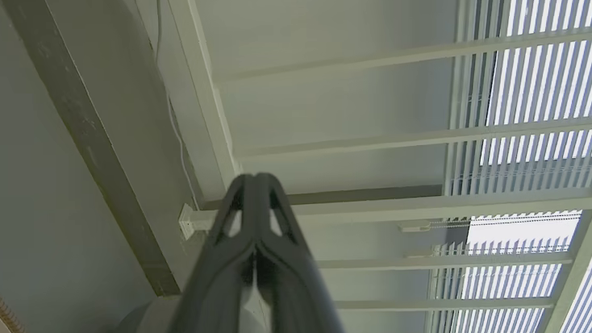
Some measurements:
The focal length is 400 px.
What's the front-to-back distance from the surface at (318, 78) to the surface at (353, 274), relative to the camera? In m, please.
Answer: approx. 0.173m
